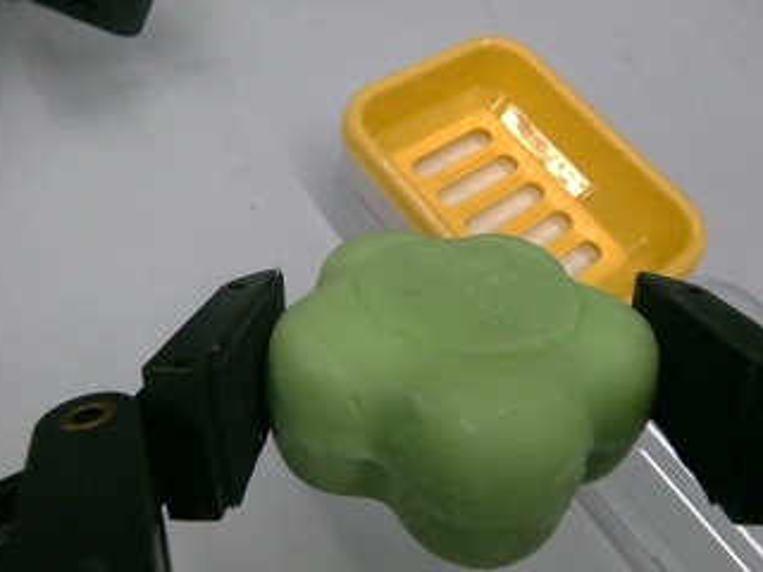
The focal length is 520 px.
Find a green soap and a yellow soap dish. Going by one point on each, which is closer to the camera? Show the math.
Green soap: pixel (463, 365), depth ≈ 7.0 cm
Yellow soap dish: pixel (487, 156), depth ≈ 22.8 cm
Compare the depths: 7.0 < 22.8
Answer: green soap
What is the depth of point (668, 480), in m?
0.184
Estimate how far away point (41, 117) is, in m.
0.219
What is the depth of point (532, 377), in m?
0.069
